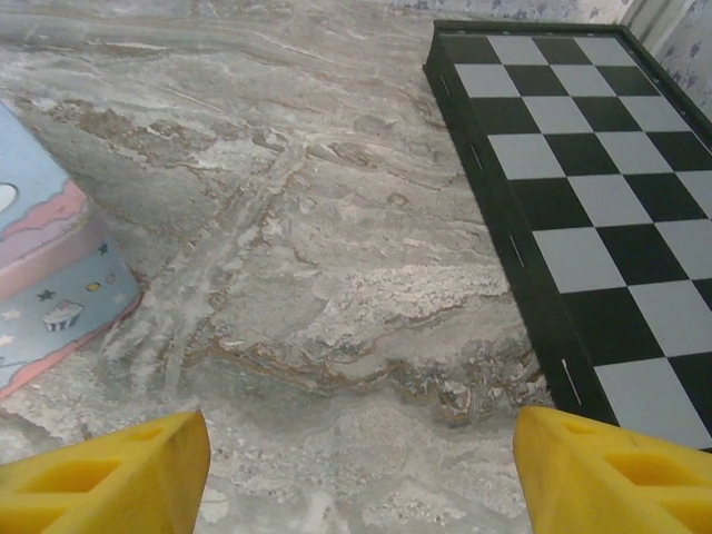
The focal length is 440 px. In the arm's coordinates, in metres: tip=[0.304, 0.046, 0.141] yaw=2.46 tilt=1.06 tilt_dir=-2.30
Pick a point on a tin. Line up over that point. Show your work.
Tin: pixel (51, 284)
Where the gripper would land: (337, 506)
Gap right in the image ≈ -0.125 m
Gap up in the image ≈ 0.076 m
Image right, in the arm's axes = (cos(yaw), sin(yaw)) = (cos(2.46), sin(2.46)) = (-0.777, 0.630)
Image up, in the arm's axes = (-sin(yaw), cos(yaw)) = (-0.630, -0.777)
Move = gap right × image right + gap up × image up = -0.125 × (-0.777, 0.630) + 0.076 × (-0.630, -0.777) = (0.049, -0.138) m
Target = tip + move = (0.304, 0.046) + (0.049, -0.138) = (0.353, -0.092) m
Length of the move = √(0.049² + (-0.138)²) = 0.146 m
Lined up before the move (within 0.02 m)? 0.146 ≥ 0.02, so no
